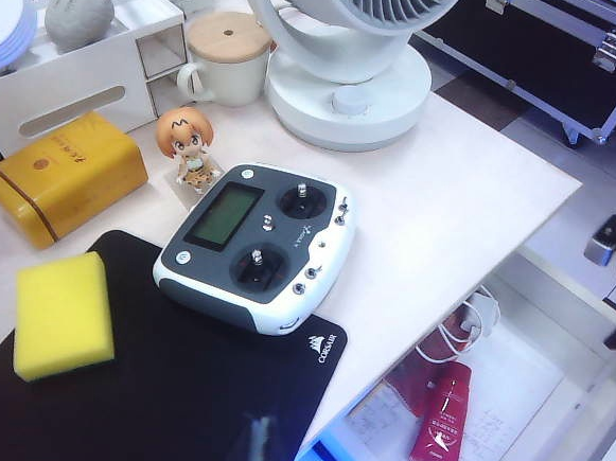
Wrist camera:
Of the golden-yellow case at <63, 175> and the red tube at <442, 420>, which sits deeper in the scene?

The red tube is the more distant one.

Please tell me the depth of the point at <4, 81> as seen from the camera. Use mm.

Approximately 460 mm.

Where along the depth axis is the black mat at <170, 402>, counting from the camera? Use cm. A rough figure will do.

It's about 40 cm away.

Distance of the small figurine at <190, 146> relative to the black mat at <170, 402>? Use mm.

Roughly 242 mm in a straight line.

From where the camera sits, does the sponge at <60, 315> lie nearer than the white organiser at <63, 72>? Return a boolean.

True

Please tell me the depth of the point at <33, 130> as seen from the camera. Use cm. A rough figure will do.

52 cm or so.

